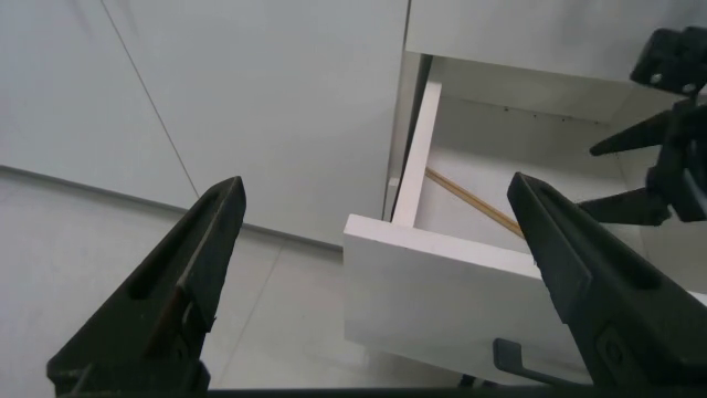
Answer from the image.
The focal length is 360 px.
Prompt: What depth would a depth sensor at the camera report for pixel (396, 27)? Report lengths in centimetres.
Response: 34.9 cm.

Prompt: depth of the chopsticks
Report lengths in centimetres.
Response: 46.7 cm.

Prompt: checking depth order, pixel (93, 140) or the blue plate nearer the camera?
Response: I don't see the blue plate anywhere in the frame.

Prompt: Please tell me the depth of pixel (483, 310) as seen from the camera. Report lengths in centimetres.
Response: 26.4 cm.

